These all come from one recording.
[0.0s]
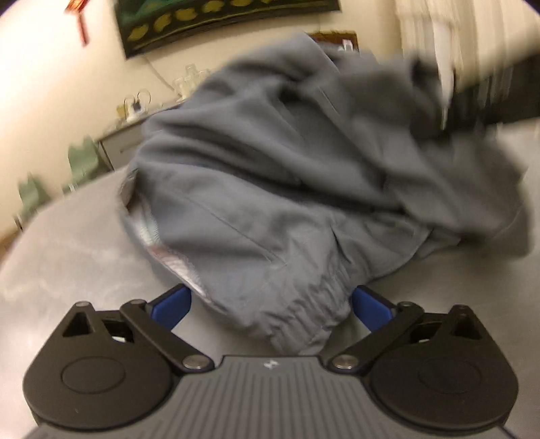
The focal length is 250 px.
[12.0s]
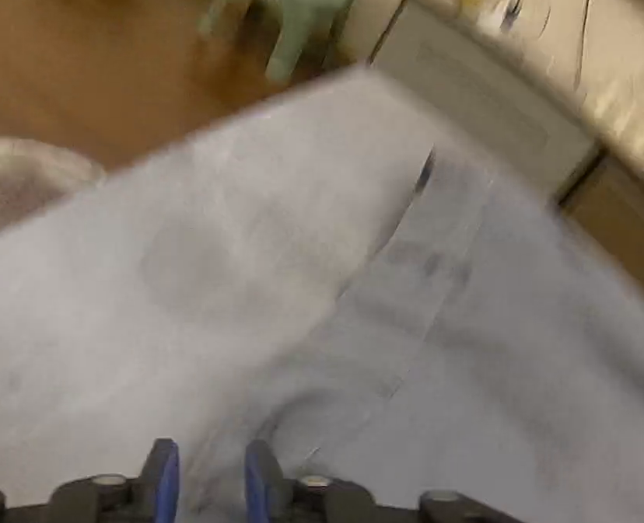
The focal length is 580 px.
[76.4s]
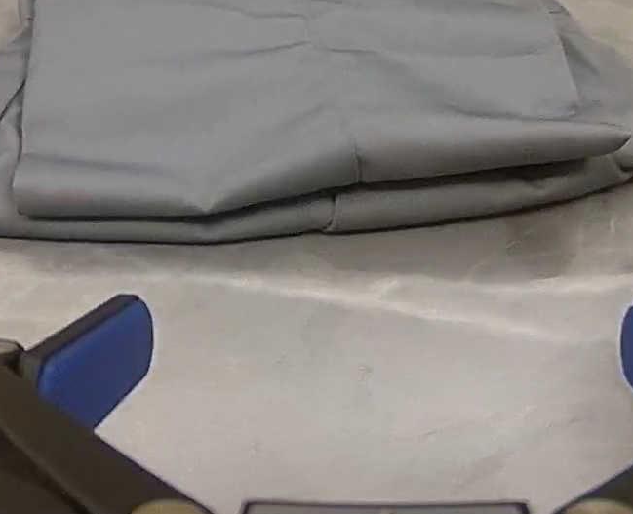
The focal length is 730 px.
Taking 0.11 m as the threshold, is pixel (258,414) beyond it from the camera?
yes
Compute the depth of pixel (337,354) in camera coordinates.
~0.258 m
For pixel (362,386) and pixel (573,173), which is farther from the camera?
pixel (573,173)
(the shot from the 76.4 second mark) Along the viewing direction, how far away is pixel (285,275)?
~0.286 m
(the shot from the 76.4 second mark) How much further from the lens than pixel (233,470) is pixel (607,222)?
~0.098 m
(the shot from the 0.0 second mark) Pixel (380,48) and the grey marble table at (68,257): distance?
~2.065 m
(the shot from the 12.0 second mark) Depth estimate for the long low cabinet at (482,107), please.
~1.450 m
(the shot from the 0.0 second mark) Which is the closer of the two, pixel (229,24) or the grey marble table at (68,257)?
the grey marble table at (68,257)
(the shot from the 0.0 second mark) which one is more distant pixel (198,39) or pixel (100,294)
pixel (198,39)
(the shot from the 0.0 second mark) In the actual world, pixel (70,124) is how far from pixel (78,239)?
~1.772 m
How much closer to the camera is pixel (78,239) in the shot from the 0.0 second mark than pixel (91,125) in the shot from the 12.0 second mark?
0.812 m
